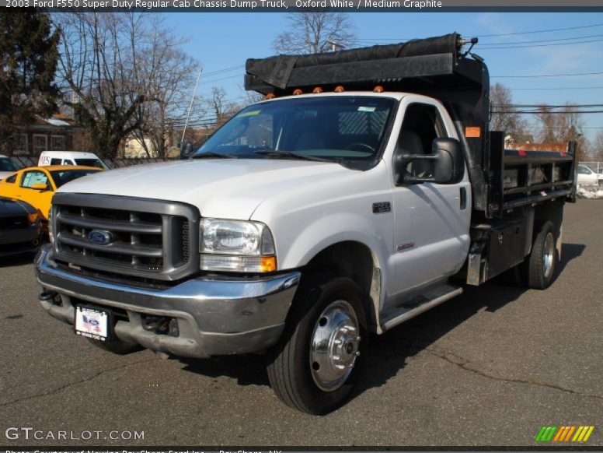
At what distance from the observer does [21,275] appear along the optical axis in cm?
801

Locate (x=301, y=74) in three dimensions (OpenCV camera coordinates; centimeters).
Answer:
(0, -149, 567)

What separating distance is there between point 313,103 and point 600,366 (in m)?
3.16

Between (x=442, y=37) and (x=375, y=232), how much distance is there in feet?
6.87

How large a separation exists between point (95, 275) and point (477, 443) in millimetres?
2491

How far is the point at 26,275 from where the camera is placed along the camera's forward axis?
8.08 metres

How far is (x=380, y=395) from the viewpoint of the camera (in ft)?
13.2

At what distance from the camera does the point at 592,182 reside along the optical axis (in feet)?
106

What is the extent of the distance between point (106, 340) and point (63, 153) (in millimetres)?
19367

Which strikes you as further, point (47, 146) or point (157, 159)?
point (47, 146)

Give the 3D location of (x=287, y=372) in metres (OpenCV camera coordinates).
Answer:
(-0.08, 0.86, 3.40)

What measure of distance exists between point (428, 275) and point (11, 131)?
34589mm

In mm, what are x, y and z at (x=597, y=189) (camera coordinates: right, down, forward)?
(14113, -1758, 27369)

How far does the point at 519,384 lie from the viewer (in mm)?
4244

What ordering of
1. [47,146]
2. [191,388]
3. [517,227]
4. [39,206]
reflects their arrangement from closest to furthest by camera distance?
[191,388] < [517,227] < [39,206] < [47,146]

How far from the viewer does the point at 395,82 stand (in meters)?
5.45

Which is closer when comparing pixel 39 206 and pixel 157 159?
pixel 39 206

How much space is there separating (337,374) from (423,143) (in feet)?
7.40

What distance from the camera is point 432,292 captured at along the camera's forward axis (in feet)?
16.6

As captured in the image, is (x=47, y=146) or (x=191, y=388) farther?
(x=47, y=146)

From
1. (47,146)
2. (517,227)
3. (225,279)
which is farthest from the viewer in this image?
(47,146)

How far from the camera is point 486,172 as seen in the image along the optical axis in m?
5.38

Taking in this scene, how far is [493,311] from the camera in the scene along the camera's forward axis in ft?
20.7
